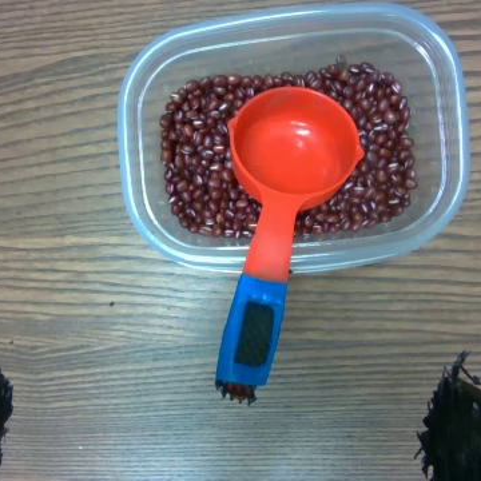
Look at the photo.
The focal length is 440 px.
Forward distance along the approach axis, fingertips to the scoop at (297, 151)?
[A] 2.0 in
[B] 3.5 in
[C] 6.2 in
C
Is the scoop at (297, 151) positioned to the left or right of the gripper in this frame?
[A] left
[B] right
B
